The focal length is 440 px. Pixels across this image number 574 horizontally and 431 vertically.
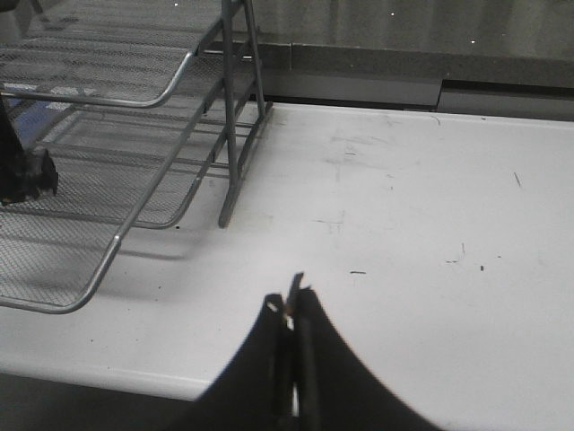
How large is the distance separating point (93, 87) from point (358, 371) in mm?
389

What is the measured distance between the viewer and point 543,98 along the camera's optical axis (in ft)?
2.124

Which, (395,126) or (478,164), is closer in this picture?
(478,164)

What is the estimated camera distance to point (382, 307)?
0.405 metres

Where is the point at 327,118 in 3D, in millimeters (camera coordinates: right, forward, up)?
(66, 671, 132)

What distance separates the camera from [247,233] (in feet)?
1.577

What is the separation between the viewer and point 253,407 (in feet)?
0.218

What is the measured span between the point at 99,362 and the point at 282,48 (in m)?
0.479

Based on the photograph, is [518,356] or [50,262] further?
[50,262]

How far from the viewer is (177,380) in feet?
1.157

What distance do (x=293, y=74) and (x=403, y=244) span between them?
0.339 metres

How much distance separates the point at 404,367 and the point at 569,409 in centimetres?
12.2

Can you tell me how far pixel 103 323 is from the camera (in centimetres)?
39.1

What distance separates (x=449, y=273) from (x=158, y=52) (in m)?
0.364

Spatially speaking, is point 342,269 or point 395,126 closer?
point 342,269

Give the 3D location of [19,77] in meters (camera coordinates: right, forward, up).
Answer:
(-0.247, 0.416, 0.119)

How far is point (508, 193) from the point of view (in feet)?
1.752

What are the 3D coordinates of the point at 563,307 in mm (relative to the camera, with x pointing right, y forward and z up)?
(255, 406, -93)

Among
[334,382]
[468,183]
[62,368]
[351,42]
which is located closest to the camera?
[334,382]

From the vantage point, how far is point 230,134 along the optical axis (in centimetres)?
49.2

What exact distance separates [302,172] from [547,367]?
0.329 meters

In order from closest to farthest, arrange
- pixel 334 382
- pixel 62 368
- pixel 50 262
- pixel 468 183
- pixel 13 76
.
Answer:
1. pixel 334 382
2. pixel 62 368
3. pixel 13 76
4. pixel 50 262
5. pixel 468 183

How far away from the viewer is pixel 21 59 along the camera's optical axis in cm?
44.6
